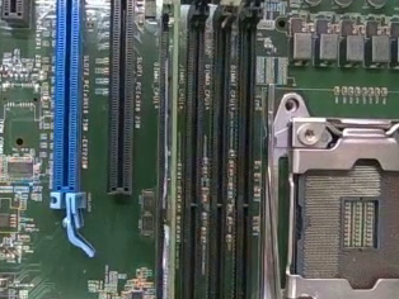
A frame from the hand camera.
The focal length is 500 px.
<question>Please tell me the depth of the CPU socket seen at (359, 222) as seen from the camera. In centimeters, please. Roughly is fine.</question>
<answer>20 cm</answer>
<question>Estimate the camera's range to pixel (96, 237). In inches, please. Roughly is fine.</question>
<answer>8 in</answer>
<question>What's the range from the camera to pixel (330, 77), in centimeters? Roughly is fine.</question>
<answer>21 cm</answer>
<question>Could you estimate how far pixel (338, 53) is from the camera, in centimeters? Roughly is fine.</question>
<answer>21 cm</answer>
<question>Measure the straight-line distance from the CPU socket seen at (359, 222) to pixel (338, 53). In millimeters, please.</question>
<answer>68 mm</answer>
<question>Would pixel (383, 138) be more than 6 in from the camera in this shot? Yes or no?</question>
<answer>Yes</answer>
